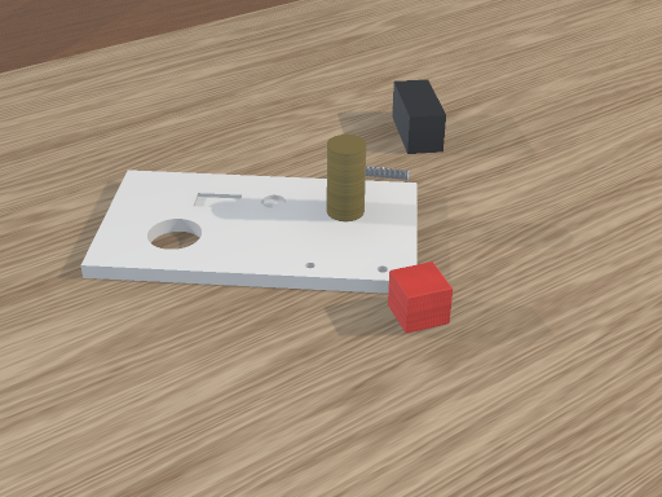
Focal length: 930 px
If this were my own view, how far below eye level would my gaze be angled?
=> approx. 35°
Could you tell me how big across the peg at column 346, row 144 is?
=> approx. 26 mm
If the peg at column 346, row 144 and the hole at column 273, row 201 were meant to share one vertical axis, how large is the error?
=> approx. 52 mm
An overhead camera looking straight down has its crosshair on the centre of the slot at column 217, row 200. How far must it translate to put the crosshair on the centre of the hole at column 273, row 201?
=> approx. 39 mm
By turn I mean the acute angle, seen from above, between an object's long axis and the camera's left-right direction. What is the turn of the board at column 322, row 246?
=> approx. 4°
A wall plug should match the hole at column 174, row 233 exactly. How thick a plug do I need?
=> approx. 36 mm
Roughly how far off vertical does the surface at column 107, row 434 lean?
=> approx. 90°
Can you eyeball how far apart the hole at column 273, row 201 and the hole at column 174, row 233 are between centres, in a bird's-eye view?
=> approx. 76 mm
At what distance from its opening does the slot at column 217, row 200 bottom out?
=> approx. 3 mm
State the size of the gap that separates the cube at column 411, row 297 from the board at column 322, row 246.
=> approx. 5 mm
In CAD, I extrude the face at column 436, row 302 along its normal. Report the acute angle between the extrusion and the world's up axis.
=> approx. 90°
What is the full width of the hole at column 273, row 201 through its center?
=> approx. 17 mm
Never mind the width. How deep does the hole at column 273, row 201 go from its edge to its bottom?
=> approx. 4 mm
